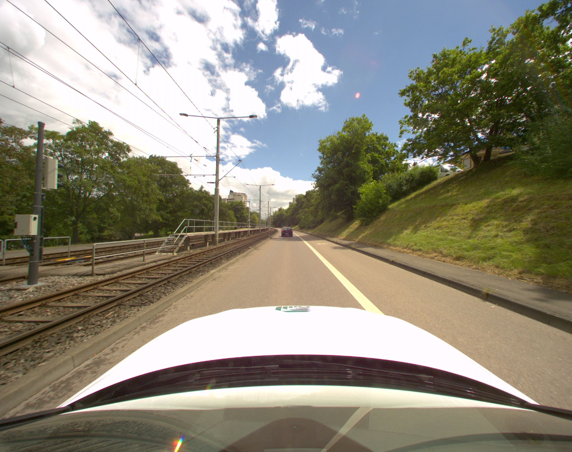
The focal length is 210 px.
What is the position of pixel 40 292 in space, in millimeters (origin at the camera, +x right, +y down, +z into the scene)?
(-5837, 1578, 5014)

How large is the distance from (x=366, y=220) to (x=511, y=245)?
47.5ft

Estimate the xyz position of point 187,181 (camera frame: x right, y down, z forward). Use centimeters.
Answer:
(-2172, -903, 4548)

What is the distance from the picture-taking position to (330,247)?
15.2m

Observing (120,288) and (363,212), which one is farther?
(363,212)

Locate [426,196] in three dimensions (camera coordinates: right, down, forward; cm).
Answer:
(1198, -248, 1880)

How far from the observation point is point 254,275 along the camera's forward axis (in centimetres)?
668

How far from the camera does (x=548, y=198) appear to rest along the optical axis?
7.25 m

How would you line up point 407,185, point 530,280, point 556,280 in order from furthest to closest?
point 407,185, point 530,280, point 556,280

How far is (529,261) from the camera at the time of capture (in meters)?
5.41

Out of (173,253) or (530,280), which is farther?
(173,253)

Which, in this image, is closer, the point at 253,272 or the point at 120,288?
the point at 120,288

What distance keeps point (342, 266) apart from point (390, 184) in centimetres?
2231

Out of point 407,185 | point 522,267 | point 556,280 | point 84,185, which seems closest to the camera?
point 556,280

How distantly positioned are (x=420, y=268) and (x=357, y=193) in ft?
72.8

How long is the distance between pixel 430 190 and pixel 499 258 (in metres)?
17.6

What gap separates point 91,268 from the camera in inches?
293

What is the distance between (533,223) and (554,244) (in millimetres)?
1515

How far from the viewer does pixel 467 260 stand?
7.00 meters

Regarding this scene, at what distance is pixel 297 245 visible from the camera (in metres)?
17.6

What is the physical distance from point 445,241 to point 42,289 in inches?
515

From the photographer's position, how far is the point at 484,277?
5387 mm

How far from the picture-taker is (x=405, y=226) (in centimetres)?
1353
